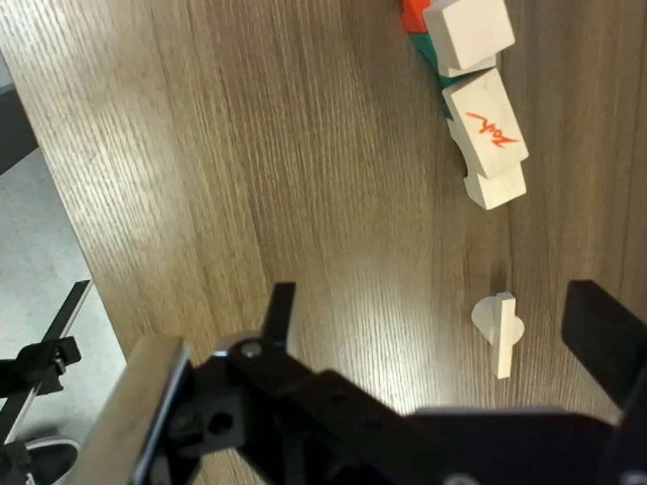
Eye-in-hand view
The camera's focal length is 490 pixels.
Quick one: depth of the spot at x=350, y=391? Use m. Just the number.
0.091
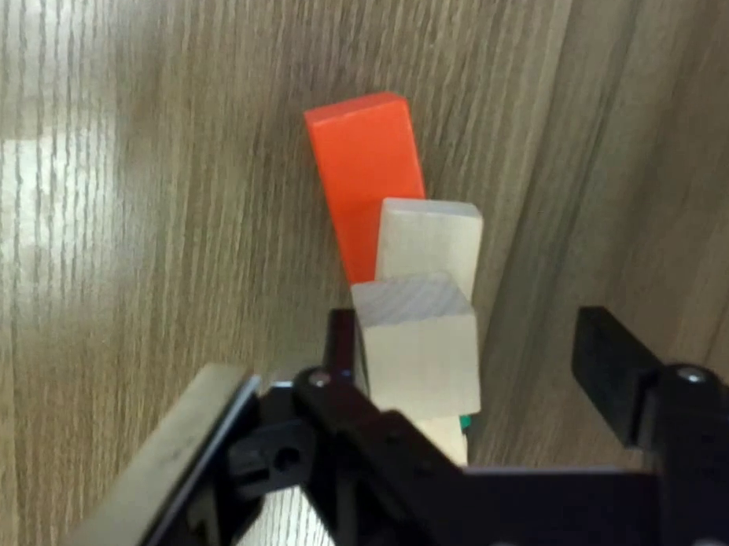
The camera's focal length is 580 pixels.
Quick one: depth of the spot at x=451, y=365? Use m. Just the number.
0.157
